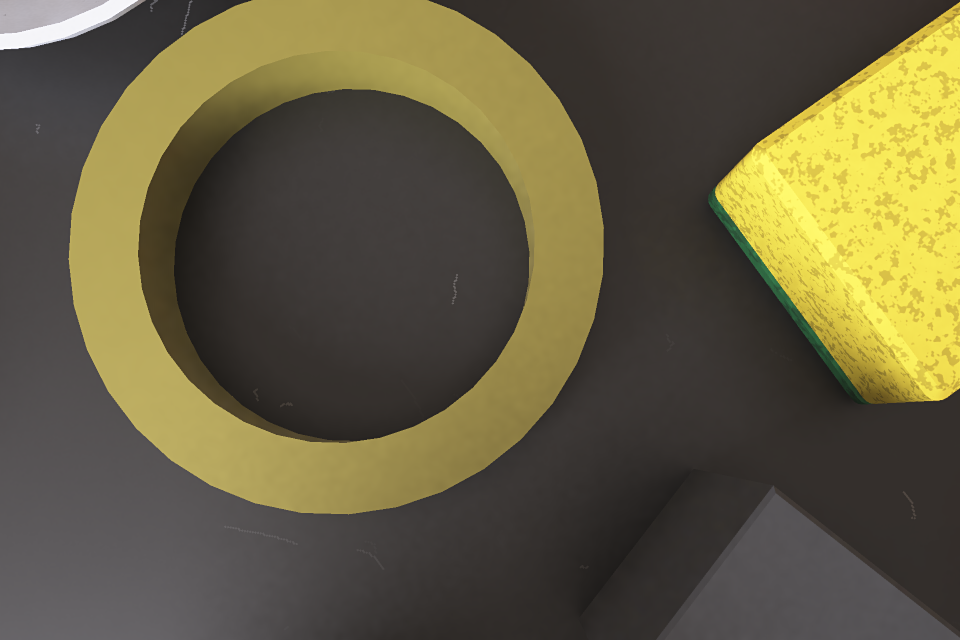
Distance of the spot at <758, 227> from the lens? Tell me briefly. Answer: The depth is 212 mm.
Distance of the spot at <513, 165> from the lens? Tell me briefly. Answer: The depth is 214 mm.
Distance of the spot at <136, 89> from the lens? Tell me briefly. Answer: The depth is 210 mm.
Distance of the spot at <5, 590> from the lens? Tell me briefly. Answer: The depth is 224 mm.
